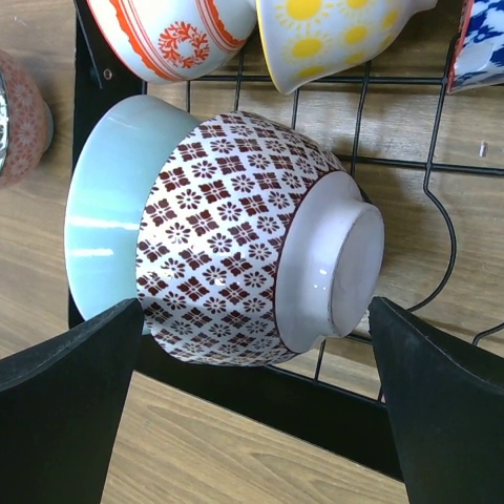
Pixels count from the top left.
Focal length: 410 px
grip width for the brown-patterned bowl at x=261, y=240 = 9cm
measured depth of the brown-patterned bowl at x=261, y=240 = 13cm
